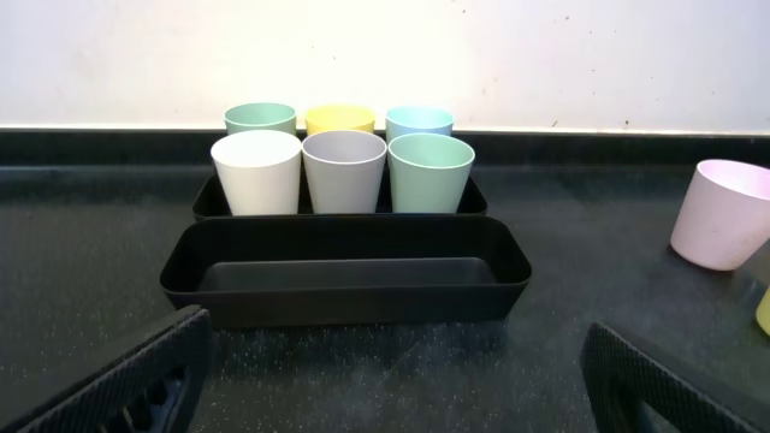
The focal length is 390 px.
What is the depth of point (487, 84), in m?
0.464
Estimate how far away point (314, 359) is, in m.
0.261
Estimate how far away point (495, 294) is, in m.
0.277
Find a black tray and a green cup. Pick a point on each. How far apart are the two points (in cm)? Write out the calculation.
Black tray: at (277, 271), depth ≈ 33.1 cm
Green cup: at (439, 182), depth ≈ 32.1 cm
Gap in the image plane ≈ 15.5 cm
Depth gap = 33.1 - 32.1 = 1.0 cm
Distance = √(gap in the image plane² + depth gap²) = √(15.5² + 1.0²) = 15.5 cm
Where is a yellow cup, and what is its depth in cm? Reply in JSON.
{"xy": [327, 118], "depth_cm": 41.7}
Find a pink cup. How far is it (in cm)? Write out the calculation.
Pixel: (720, 233)
Edges: (709, 268), (744, 163)
Size in the image = √((744 - 709)² + (268 - 163)²) = 111 px
Actual size ≈ 10.2 cm
Depth = focal length · actual size / size in the image = 390 · 10.2 / 111 = 35.8 cm
